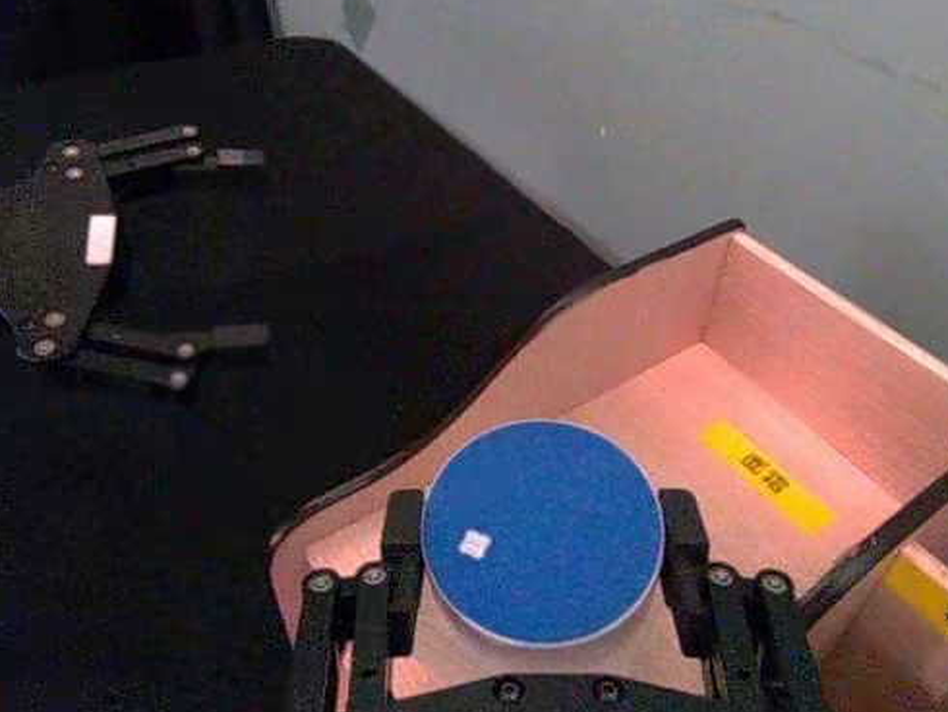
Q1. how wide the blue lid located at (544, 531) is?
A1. ~4.7 cm.

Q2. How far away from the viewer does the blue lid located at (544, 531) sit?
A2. ~14.8 cm.

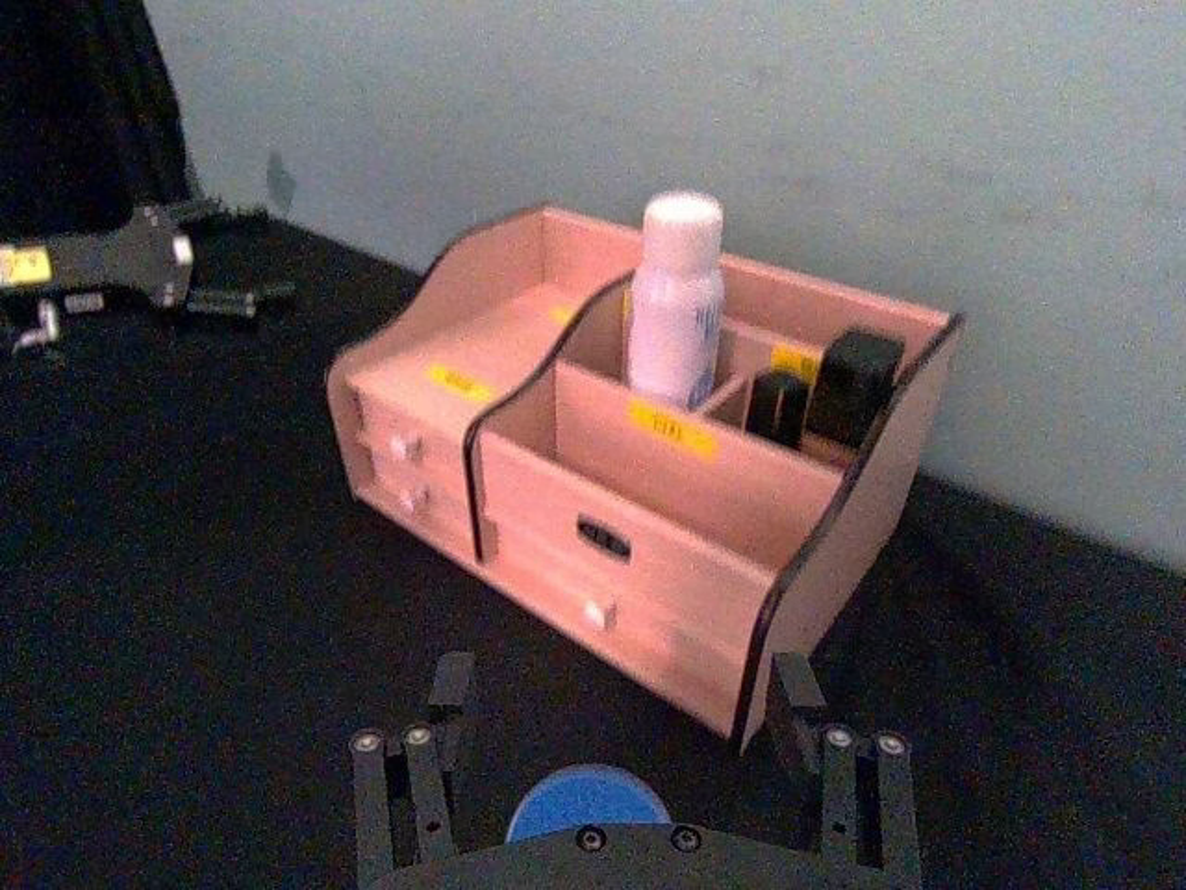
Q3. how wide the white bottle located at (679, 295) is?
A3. ~4.3 cm.

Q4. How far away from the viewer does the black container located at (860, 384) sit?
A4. ~29.9 cm.

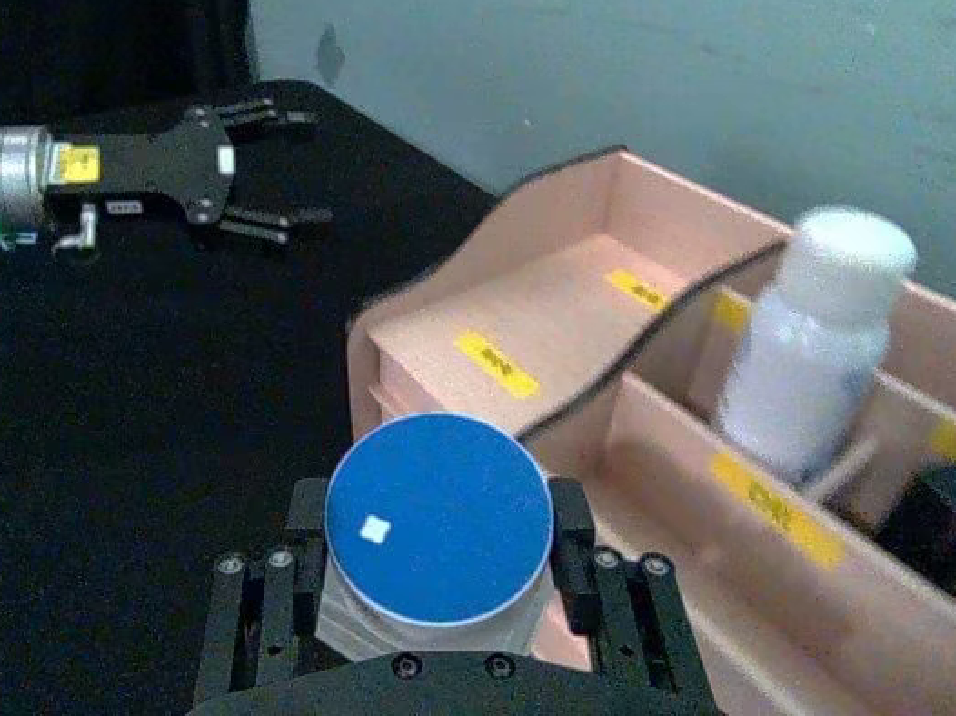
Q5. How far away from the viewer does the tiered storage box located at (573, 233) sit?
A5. ~42.1 cm.

